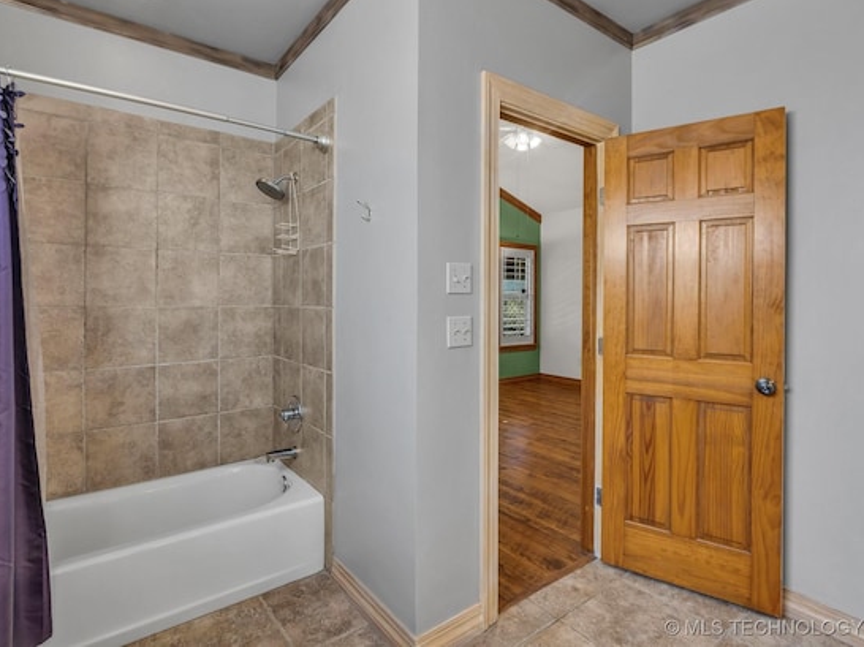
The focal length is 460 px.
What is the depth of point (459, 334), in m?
1.731
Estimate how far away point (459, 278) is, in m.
1.726
